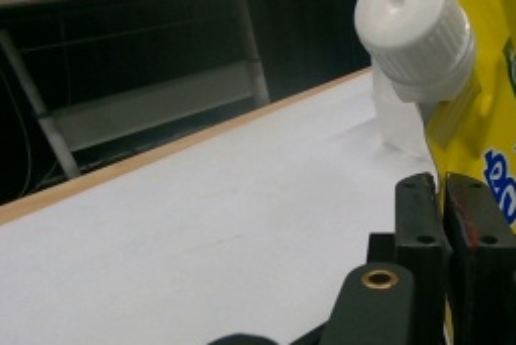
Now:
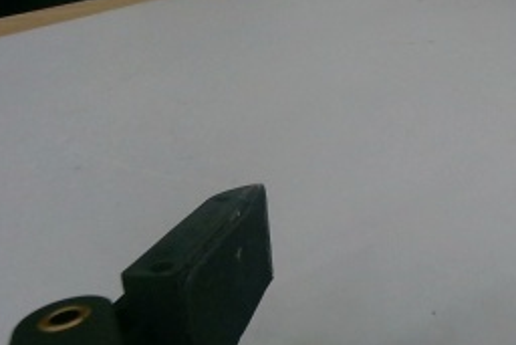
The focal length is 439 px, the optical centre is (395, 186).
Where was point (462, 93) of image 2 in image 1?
[263, 284]
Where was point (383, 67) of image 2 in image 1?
[193, 271]
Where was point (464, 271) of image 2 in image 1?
out of view
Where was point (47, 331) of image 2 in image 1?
on the gripper
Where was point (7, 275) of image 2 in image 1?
out of view
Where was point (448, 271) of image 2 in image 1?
out of view
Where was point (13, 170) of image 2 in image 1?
out of view
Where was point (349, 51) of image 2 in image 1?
[161, 260]
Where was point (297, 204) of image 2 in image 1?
out of view
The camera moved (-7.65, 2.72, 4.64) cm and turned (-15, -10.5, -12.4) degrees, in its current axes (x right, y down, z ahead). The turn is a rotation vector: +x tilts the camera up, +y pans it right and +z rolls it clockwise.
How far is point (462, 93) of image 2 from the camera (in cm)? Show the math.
In image 1: (263, 284)
Lens distortion: small
Corrected for the turn = (263, 284) rotated by (15, 10.5, 12.4) degrees = (344, 146)
Parallax in x = 344 - 462 = -118 px
Pixels from centre = 344 - 395 = -51 px
Depth = (focal length * move right - pixels from centre * move ahead) / parallax = (439 * (-7.65) - (-51) * 4.64) / (-118) = (-3358.35 - (-236.64)) / (-118) = -3121.71 / (-118) = 26.5 cm
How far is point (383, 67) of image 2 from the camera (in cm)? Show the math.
In image 1: (193, 271)
Lens distortion: small
Corrected for the turn = (193, 271) rotated by (15, 10.5, 12.4) degrees = (284, 120)
Parallax in x = 284 - 383 = -99 px
Pixels from centre = 284 - 395 = -111 px
Depth = (focal length * move right - pixels from centre * move ahead) / parallax = (439 * (-7.65) - (-111) * 4.64) / (-99) = (-3358.35 - (-515.04)) / (-99) = -2843.31 / (-99) = 28.7 cm
